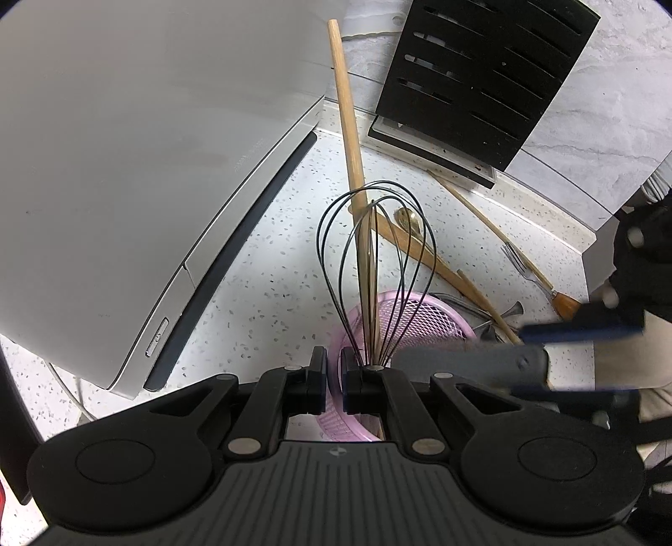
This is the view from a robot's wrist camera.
Quick one: depth of the spot at (433, 223)?
Depth: 0.344 meters.
Say the depth of the spot at (202, 241).
Maybe 0.208 meters.
Taking the spot at (190, 227) as the reference, how far behind it is the spot at (563, 134) in depth?
About 0.097 meters further away.
How far away does the spot at (116, 173) sit from the point where this was shot?
Its depth is about 0.098 meters.
Less than 0.03 meters between the lens and the spot at (268, 436)? Reply YES or NO.
NO.
